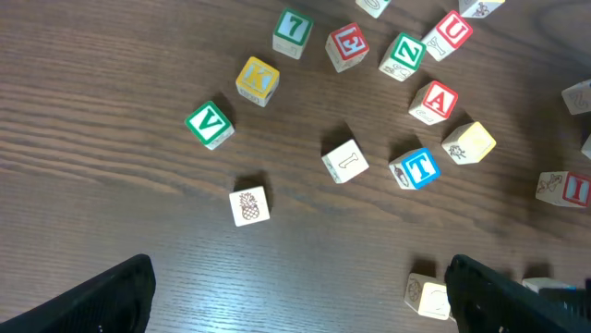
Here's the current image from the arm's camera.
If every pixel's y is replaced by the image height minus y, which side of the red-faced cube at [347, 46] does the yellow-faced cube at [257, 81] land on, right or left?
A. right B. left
B.
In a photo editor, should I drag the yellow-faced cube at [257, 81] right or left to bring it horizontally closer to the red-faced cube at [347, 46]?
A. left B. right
B.
